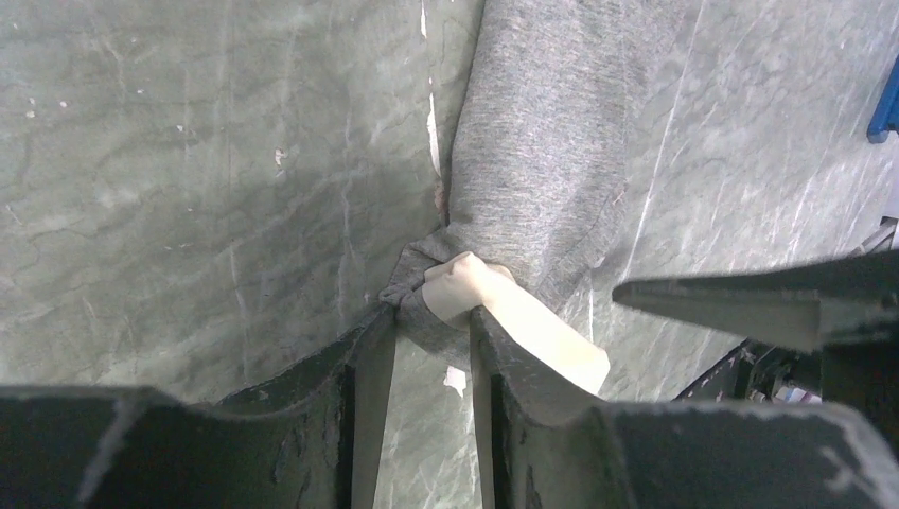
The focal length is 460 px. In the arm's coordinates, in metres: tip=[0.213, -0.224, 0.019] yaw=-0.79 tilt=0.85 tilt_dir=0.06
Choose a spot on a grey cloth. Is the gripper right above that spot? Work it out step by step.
Grey cloth: pixel (566, 53)
Spot straight below the gripper: (429, 311)
Gap right in the picture: about 0.053 m
Gap up in the picture: about 0.082 m
Picture right, in the arm's axes = (cos(yaw), sin(yaw)) = (cos(-0.79), sin(-0.79)) = (0.704, -0.710)
Picture up, in the arm's axes = (-sin(yaw), cos(yaw)) = (0.710, 0.704)
Move = gap right * picture right + gap up * picture up = 0.053 * (0.704, -0.710) + 0.082 * (0.710, 0.704) = (0.096, 0.020) m
New position = tip + move = (0.213, -0.224) + (0.096, 0.020) = (0.309, -0.204) m
Distance to move = sqrt(0.096^2 + 0.020^2) = 0.098 m
Lined up (within 0.02 m)? 0.098 >= 0.02, so no
